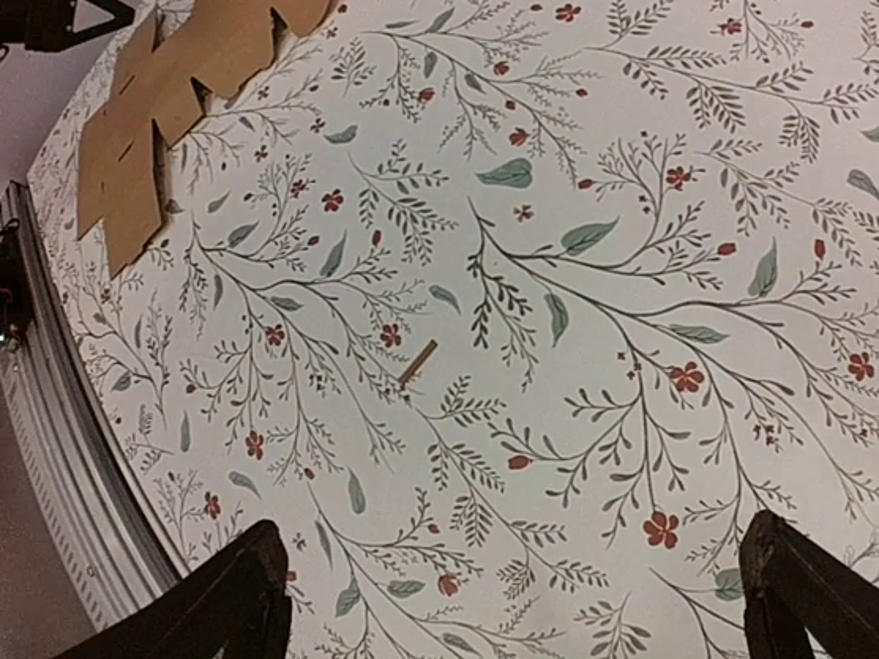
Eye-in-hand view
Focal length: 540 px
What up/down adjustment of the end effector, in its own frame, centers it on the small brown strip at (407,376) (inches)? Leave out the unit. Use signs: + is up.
-3.4

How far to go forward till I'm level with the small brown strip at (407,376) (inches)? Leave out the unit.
7.1

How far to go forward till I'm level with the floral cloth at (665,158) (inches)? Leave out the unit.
8.7

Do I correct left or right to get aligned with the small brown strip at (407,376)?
left

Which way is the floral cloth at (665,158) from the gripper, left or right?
right

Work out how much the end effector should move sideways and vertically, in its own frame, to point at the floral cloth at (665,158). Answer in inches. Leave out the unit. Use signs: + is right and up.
(3.4, 1.1)

